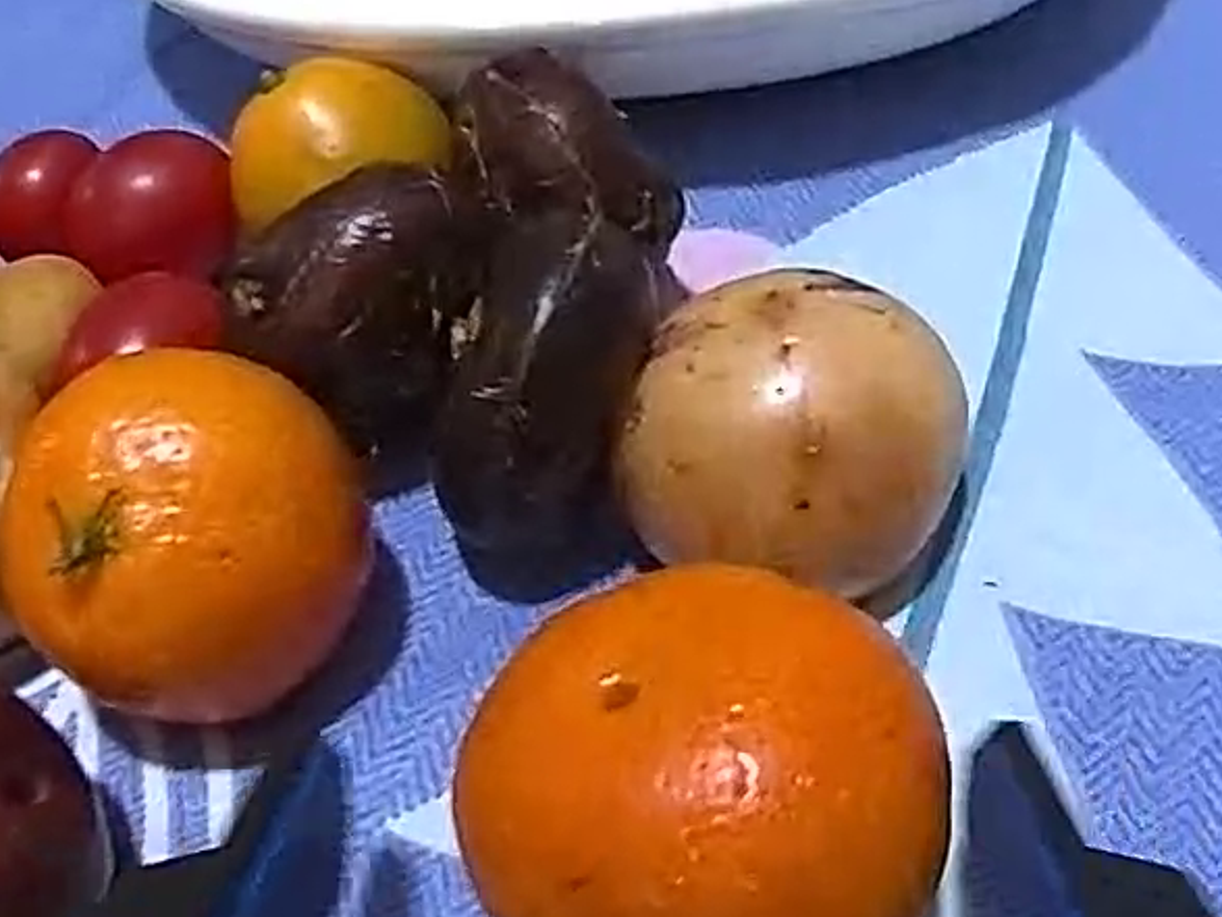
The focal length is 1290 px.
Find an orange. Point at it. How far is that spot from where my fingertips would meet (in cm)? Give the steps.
Where the fingertips would meet: at (671, 779), depth ≈ 12.9 cm
Orange: at (705, 784), depth ≈ 10.2 cm
Forward = object depth − fingertip depth = 10.2 − 12.9 = -2.7 cm
Right of the fingertips ≈ 0.3 cm
Down from the fingertips ≈ -0.7 cm
Total distance = √(forward² + right² + down²) = √((-2.7)² + 0.3² + (-0.7)²) = 2.8 cm
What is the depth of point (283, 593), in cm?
13.6
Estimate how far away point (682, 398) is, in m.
0.14
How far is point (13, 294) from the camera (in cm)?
18.4
